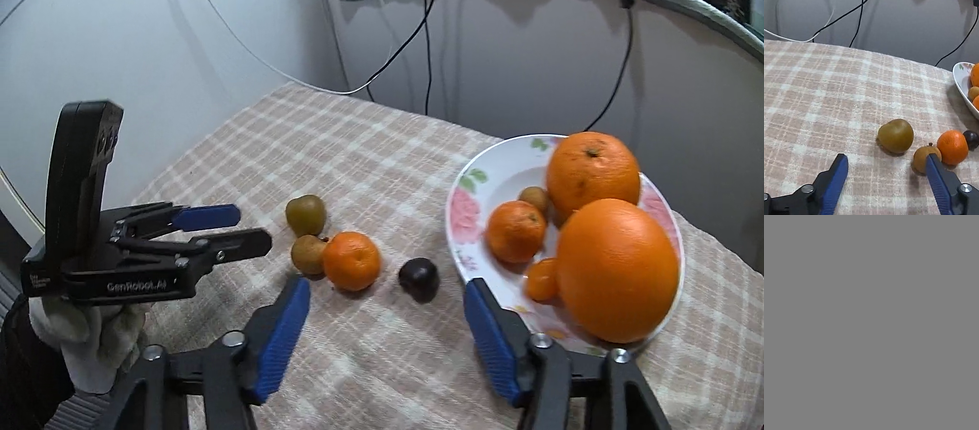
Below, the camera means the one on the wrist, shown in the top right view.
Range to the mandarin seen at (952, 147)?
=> ~147 mm
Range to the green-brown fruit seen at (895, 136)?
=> ~144 mm
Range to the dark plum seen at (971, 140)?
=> ~178 mm
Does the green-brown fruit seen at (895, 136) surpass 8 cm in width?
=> no
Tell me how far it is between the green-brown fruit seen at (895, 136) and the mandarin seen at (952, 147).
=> ~57 mm
